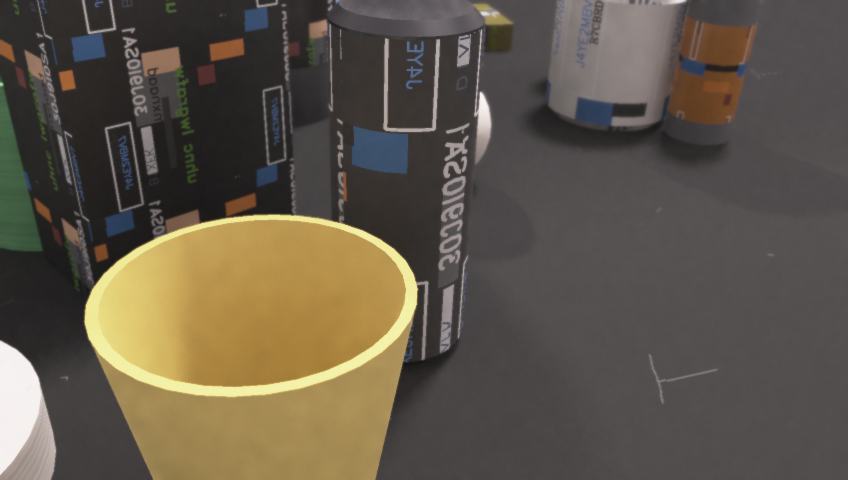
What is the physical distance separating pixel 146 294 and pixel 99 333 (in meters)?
0.04

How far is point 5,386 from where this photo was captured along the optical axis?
0.801 feet

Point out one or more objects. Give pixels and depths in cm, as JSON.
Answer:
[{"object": "can", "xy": [409, 143], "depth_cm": 24.9}]

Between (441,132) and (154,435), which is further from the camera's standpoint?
(441,132)

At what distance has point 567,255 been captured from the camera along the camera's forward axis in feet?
1.24

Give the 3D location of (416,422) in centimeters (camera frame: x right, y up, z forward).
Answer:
(-0.3, -6.5, 27.1)

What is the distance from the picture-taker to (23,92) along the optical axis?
29.9 cm

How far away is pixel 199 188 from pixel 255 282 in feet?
0.33

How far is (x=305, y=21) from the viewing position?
487mm

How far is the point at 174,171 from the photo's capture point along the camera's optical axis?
313mm

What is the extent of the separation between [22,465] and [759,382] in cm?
26.0

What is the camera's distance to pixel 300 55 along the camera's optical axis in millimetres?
495

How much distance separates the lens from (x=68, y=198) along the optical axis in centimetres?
30.2

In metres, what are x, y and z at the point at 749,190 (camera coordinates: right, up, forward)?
(0.195, 0.030, 0.455)

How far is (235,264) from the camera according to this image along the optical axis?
0.772 ft

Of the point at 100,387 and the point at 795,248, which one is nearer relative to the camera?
the point at 100,387

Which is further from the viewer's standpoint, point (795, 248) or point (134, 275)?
point (795, 248)

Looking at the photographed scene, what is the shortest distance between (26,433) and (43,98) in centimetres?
12.7
